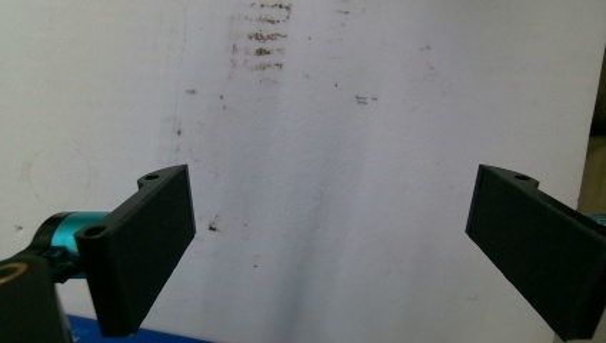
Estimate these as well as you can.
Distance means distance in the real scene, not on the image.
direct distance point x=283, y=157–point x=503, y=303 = 7.5 inches
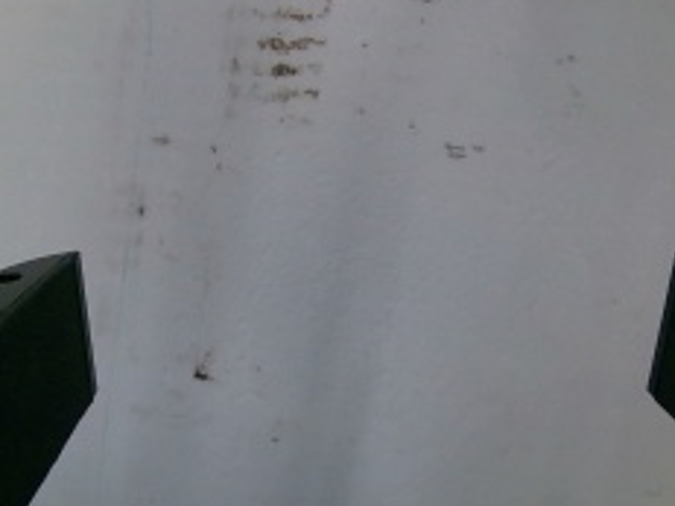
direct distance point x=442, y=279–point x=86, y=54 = 7.2 inches
